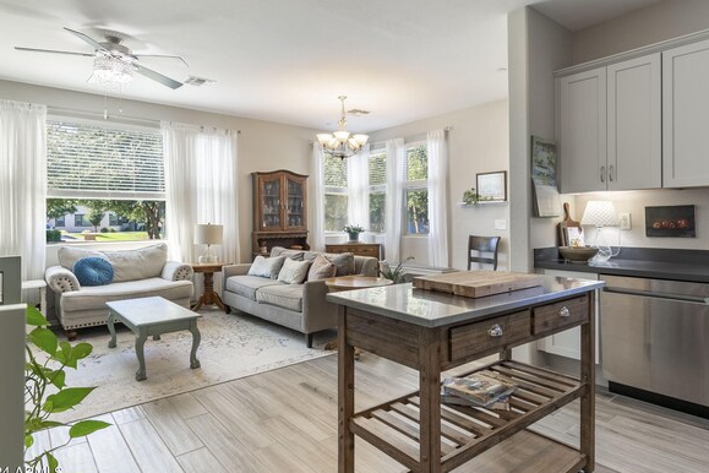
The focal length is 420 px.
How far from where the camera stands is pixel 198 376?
128 inches

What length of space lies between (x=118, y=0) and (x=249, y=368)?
9.42 ft

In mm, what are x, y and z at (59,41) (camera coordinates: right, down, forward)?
(-2520, -1670, 3635)

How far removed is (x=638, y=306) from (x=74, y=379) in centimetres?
398

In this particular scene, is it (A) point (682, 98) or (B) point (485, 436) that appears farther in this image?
(A) point (682, 98)

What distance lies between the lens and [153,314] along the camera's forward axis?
3512 mm

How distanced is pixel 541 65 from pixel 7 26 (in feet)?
13.6

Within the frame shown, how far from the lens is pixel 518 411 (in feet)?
5.56

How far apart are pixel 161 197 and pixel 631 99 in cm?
536

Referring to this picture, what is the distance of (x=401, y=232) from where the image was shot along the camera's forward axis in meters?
6.79

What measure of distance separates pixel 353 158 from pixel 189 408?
557 centimetres

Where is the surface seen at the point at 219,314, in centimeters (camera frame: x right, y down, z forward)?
(-172, 100, 540)

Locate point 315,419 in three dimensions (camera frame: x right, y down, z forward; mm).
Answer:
(-236, 1107, 2535)

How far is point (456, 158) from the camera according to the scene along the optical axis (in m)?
5.99

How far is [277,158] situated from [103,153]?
7.76 feet

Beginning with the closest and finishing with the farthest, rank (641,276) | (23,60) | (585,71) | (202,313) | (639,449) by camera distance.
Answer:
(639,449) < (641,276) < (585,71) < (23,60) < (202,313)

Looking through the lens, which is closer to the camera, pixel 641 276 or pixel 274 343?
pixel 641 276

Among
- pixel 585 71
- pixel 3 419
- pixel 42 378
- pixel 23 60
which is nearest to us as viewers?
pixel 3 419

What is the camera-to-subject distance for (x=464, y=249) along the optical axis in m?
5.93

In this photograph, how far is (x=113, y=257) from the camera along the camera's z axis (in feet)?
16.8

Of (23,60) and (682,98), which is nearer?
(682,98)

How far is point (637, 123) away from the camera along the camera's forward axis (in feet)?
9.00

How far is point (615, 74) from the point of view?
9.26 ft
